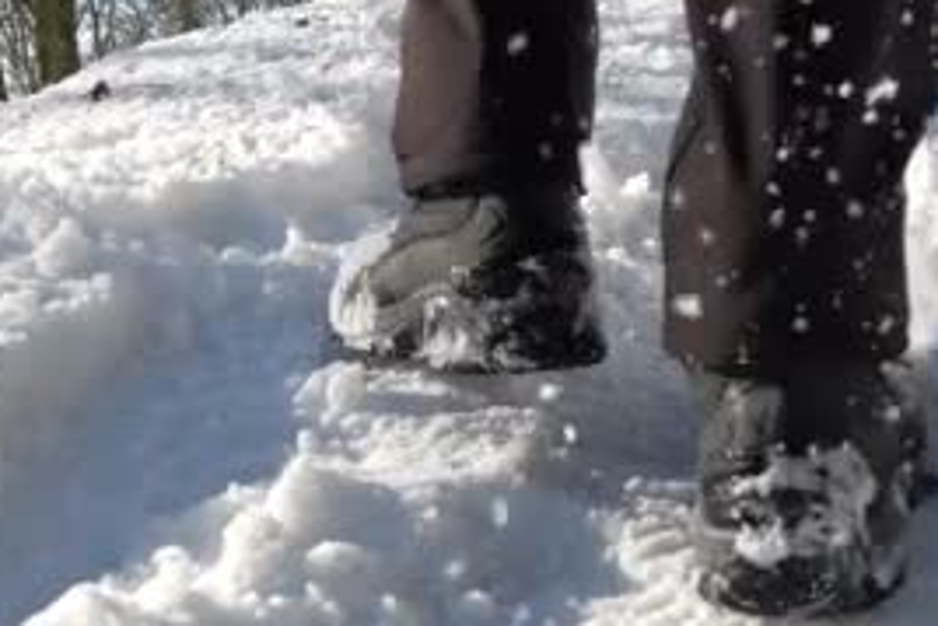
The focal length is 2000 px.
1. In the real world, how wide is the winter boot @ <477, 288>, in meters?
0.109m, roughly.
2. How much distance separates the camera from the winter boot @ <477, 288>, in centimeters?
About 123.2cm from the camera.
